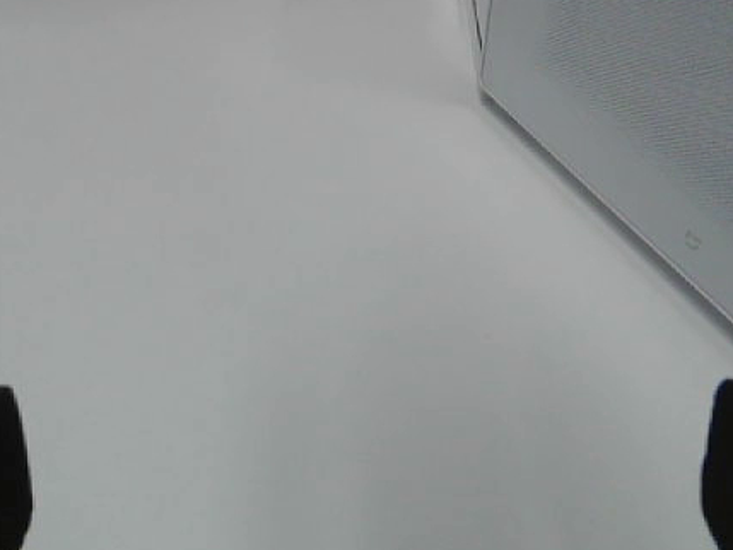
Q1. i need the depth for the spot at pixel (193,106)
[centimeters] Number only.
A1. 53.2

Q2. For my depth test, please say which of the spot at pixel (510,154) and the spot at pixel (17,354) is the farther object.
A2. spot at pixel (510,154)

Q3. What is the distance between the camera and the spot at pixel (84,298)? [centimeters] Number only.
A3. 43.7

Q4. how far is the spot at pixel (17,354) from the spot at pixel (84,298) in real life
[centimeters] Number only.
A4. 4.2

Q5. quick q: the spot at pixel (533,248) under 80 centimeters from the cam? Reply YES or NO.
A5. YES

Q6. Depth to the spot at pixel (645,289), please. [centimeters] Number only.
A6. 43.7

Q7. How far from the camera would you say the spot at pixel (252,373) is? [centimeters] Number only.
A7. 40.7

